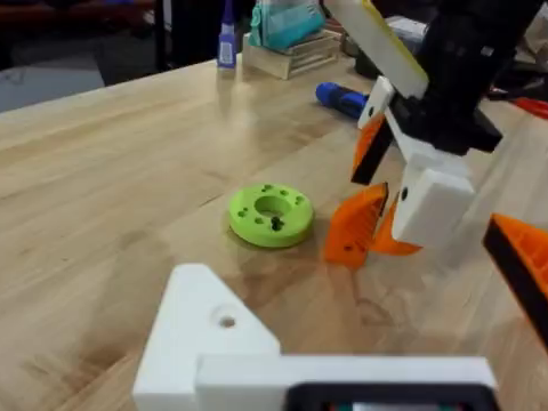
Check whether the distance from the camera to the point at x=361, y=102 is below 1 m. Yep.
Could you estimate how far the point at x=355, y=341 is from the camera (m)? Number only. 0.333
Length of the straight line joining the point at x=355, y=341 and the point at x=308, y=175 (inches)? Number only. 9.6
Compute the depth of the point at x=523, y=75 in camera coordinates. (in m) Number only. 1.254
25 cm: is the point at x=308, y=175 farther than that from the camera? Yep.
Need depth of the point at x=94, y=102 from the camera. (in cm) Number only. 61.4
